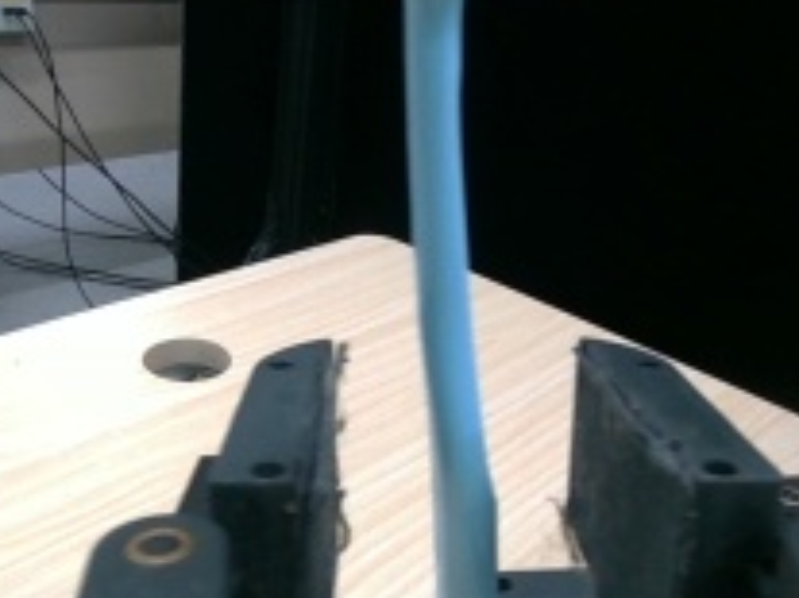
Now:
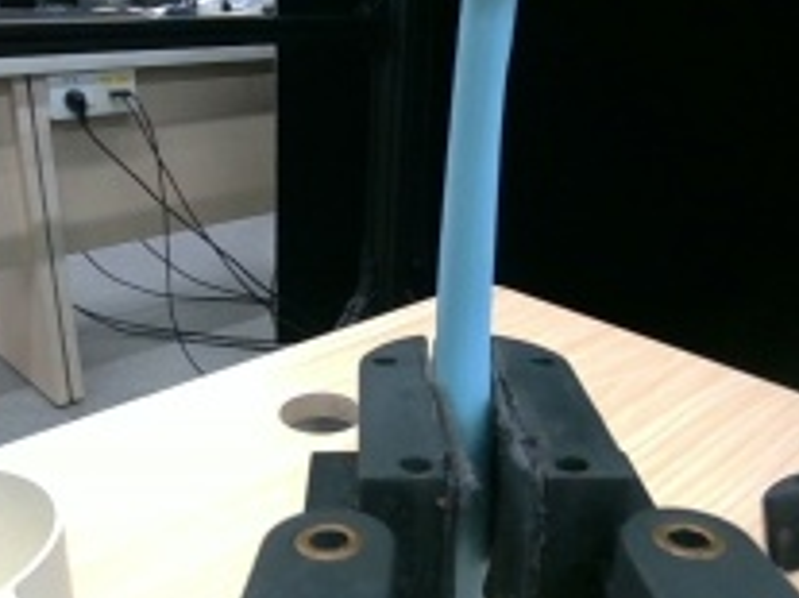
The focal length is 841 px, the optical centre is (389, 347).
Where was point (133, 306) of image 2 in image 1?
[28, 240]
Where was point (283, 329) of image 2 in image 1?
[183, 272]
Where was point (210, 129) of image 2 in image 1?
[112, 57]
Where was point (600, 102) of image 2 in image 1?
[512, 57]
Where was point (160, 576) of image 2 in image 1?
out of view
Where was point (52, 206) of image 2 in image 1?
out of view
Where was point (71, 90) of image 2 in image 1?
out of view
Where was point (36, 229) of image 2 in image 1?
out of view
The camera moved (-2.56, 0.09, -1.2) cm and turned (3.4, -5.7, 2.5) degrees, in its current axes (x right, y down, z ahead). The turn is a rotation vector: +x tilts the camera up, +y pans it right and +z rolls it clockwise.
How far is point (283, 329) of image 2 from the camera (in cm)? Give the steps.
Match in image 1: (183, 272)
Lens distortion: small
With the camera's turn undone = (183, 272) rotated by (-3.4, 5.7, -2.5) degrees = (268, 330)
Shift in x = 268 - 283 = -15 px
Pixels from centre = 268 - 389 = -121 px
Depth = (focal length × move right - pixels from centre × move ahead) / shift = (841 × (-2.56) - (-121) × (-1.2)) / (-15) = (-2152.96 - 145.2) / (-15) = -2298.16 / (-15) = 153.2 cm
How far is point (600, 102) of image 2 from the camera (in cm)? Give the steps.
Match in image 1: (512, 57)
Lens distortion: small
With the camera's turn undone = (512, 57) rotated by (-3.4, 5.7, -2.5) degrees = (584, 100)
Shift in x = 584 - 600 = -16 px
Pixels from centre = 584 - 389 = 195 px
Depth = (focal length × move right - pixels from centre × move ahead) / shift = (841 × (-2.56) - 195 × (-1.2)) / (-16) = (-2152.96 - (-234)) / (-16) = -1918.96 / (-16) = 119.9 cm
